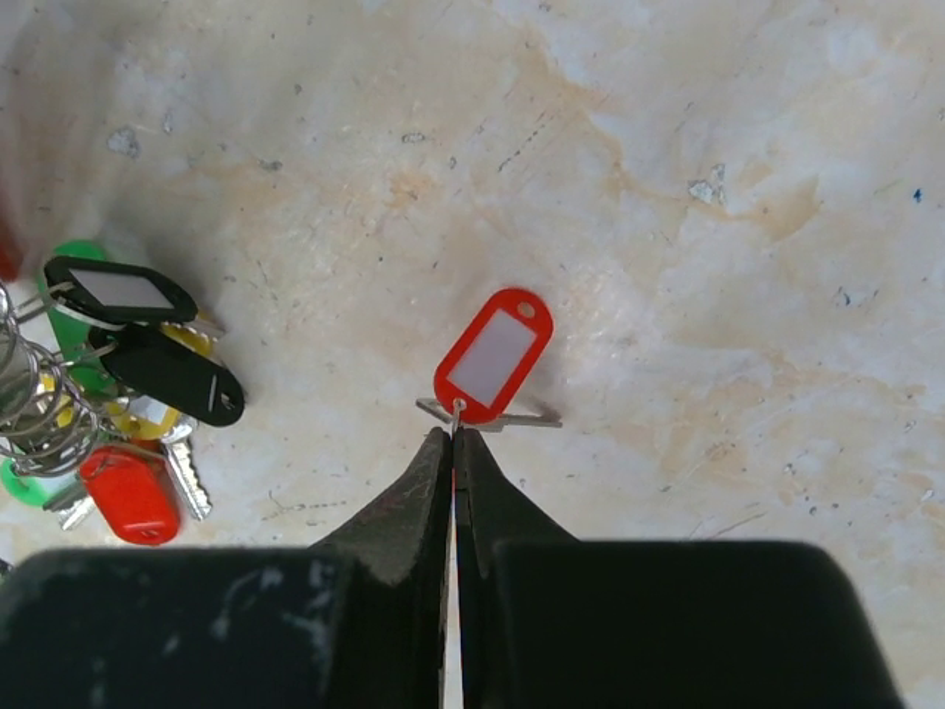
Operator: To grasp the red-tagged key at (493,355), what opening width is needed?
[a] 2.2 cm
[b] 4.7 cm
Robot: [a] 2.2 cm
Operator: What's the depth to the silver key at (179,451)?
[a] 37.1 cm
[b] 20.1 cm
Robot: [b] 20.1 cm
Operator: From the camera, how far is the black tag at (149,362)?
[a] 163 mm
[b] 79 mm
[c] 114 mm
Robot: [a] 163 mm
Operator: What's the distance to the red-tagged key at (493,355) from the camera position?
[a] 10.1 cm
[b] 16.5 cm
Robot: [b] 16.5 cm
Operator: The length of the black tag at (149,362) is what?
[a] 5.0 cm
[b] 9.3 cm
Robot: [a] 5.0 cm
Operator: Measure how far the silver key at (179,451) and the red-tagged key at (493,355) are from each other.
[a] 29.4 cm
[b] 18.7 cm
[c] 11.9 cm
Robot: [c] 11.9 cm
